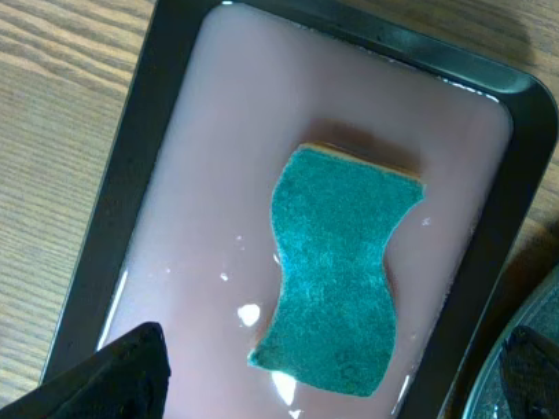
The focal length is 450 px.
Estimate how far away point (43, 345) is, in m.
0.254
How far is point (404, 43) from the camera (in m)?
0.211
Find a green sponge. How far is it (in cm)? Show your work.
Location: (342, 198)
Opposite edges: (311, 384), (354, 158)
Size in the image = √((354 - 311)² + (384 - 158)²) = 230 px
Physical size ≈ 11.6 cm
Distance = focal length × physical size / size in the image = 450 × 11.6 / 230 = 22.7 cm
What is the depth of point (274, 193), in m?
0.220
